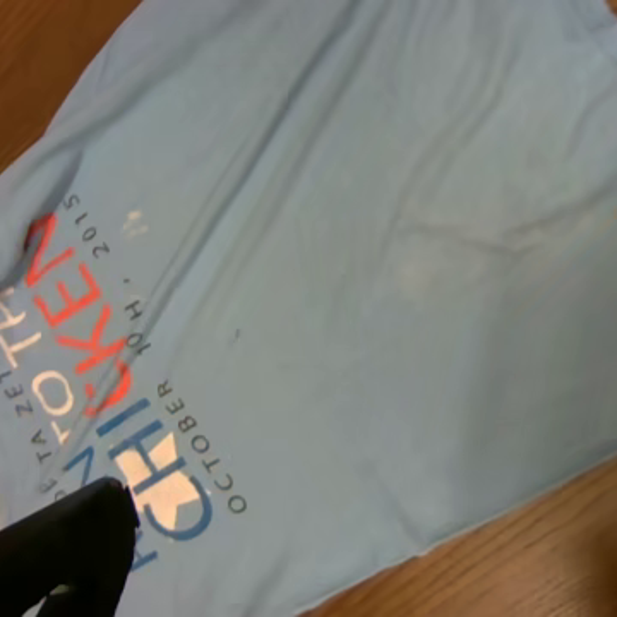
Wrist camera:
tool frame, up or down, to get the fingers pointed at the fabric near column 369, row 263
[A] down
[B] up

A

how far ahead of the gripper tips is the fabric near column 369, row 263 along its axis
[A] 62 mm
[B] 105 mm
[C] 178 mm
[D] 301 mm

D

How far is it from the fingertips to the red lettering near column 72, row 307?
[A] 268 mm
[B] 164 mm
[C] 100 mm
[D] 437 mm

D

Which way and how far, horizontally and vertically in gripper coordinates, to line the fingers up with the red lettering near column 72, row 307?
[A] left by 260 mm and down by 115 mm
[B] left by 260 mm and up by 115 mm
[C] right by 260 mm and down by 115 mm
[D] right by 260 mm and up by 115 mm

A

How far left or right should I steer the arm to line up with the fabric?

left by 19 mm

